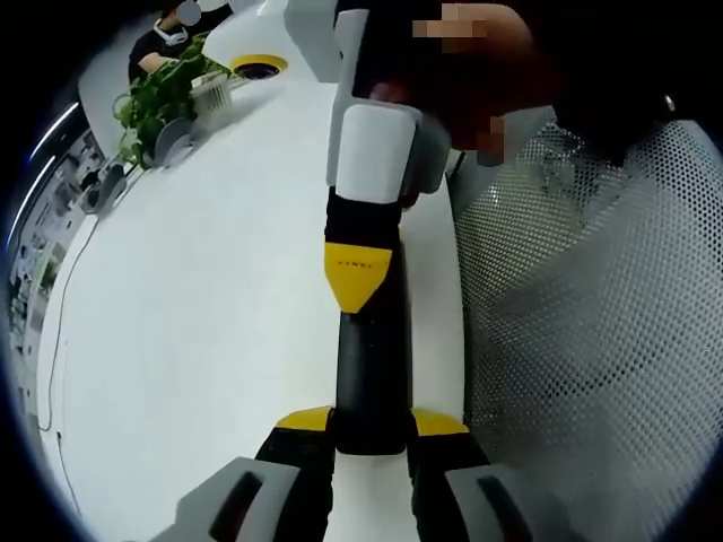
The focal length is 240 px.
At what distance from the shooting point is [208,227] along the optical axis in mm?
194

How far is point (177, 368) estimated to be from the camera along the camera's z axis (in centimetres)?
12.9

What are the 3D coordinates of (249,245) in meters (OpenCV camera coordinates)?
(-0.104, -0.037, 0.179)

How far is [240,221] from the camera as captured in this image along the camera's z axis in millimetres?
193

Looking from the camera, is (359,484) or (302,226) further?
(302,226)

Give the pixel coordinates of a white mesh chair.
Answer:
(588, 328)

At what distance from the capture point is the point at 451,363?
0.431ft

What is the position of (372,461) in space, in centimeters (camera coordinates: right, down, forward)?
(-0.1, 9.4, 10.7)

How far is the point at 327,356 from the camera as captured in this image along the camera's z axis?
13.6 centimetres

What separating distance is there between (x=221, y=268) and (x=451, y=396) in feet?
0.634

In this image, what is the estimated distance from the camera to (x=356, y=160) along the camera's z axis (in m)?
0.057

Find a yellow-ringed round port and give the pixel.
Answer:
(258, 66)

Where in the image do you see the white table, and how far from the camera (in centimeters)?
[203,315], 15.0 centimeters

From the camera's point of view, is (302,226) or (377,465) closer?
(377,465)

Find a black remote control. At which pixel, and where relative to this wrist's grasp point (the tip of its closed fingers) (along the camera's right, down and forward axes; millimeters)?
[371, 378], offset (1, -6, -11)

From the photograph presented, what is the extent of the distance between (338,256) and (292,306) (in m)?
0.080

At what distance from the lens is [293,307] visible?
15.2 centimetres

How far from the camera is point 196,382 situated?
126 millimetres

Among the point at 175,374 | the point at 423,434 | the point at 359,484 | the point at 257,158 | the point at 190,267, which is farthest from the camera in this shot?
the point at 257,158

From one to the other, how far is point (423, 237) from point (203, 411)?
0.203 metres

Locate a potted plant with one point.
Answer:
(167,90)

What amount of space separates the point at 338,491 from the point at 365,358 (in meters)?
0.082
